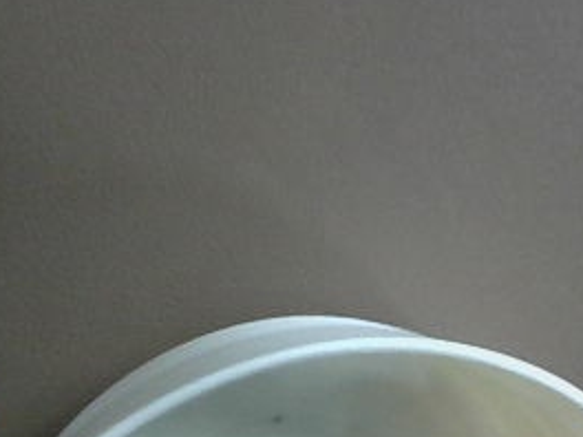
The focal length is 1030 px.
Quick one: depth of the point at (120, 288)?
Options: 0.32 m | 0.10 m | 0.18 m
0.18 m
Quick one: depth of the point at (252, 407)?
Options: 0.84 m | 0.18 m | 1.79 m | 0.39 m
0.18 m
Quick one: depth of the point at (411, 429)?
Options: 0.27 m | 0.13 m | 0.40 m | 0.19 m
0.19 m
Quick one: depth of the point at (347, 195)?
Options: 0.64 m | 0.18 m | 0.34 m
0.18 m
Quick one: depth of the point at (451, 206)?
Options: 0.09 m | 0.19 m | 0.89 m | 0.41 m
0.19 m
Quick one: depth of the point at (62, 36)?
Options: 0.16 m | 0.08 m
0.16 m
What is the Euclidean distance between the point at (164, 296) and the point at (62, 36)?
0.05 m
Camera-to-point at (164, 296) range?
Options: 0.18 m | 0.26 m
0.18 m
